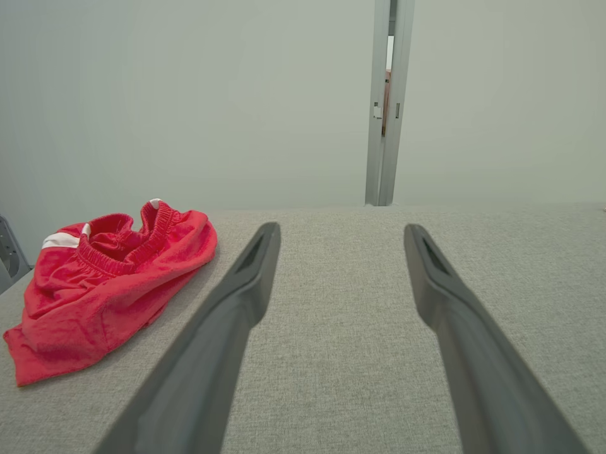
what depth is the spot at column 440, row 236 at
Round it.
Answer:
40 cm
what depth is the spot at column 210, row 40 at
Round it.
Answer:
66 cm
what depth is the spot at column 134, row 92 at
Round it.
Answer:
72 cm
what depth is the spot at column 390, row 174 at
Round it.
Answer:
79 cm
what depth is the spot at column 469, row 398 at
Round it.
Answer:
6 cm
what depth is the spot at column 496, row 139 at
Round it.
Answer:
74 cm
